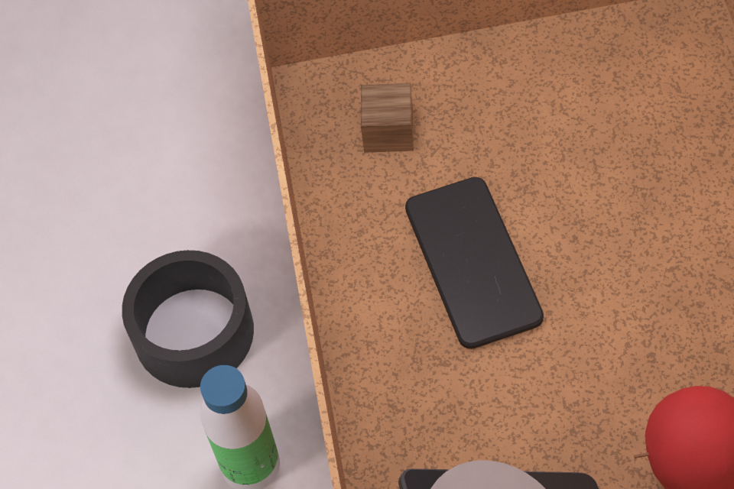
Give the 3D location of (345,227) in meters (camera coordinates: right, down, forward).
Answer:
(-0.017, -0.014, 1.267)

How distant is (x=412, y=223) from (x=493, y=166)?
0.09 meters

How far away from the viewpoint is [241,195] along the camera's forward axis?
1.29 metres

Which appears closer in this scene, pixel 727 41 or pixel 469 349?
pixel 469 349

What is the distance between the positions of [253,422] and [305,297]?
12.9 cm

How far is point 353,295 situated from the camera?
1236 millimetres

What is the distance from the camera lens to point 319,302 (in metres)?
1.24

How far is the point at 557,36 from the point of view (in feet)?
4.41

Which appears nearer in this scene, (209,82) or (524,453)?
(524,453)

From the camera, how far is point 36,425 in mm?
1203

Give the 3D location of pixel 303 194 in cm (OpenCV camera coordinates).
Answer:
(-5.1, -4.1, 128.5)

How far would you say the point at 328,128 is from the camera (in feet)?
4.31

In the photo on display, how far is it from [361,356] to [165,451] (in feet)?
0.54

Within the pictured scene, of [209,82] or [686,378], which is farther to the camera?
[209,82]

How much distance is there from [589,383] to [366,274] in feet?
0.64

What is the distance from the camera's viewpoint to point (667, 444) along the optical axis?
1086 millimetres

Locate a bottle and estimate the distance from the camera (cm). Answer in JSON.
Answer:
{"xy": [238, 429], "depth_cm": 107.3}

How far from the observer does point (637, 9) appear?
135.3 cm
